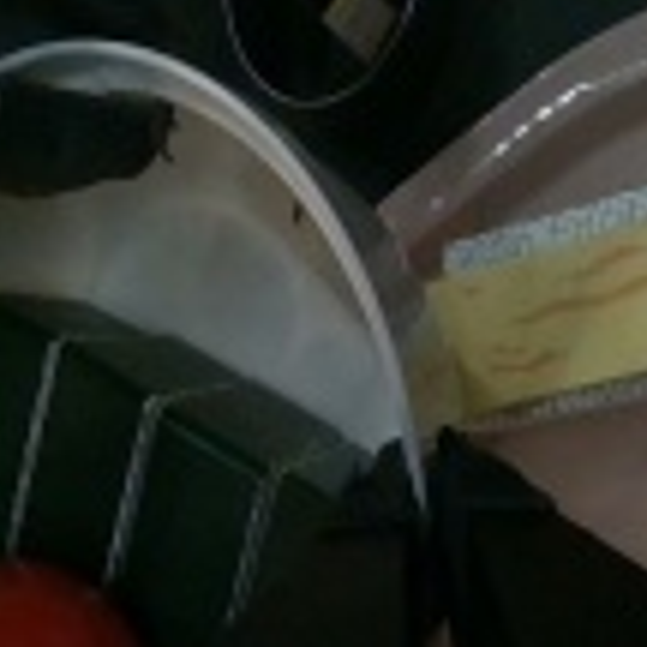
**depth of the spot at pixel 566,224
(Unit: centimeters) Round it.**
Estimated at 22 centimeters.

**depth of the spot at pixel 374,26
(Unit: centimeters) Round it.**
Estimated at 24 centimeters.

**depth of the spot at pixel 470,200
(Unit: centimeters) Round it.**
Estimated at 26 centimeters.

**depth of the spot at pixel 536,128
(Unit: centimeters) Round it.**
Estimated at 25 centimeters.

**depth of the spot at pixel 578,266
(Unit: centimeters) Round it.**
Estimated at 22 centimeters.

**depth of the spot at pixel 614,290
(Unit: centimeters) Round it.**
Estimated at 21 centimeters.

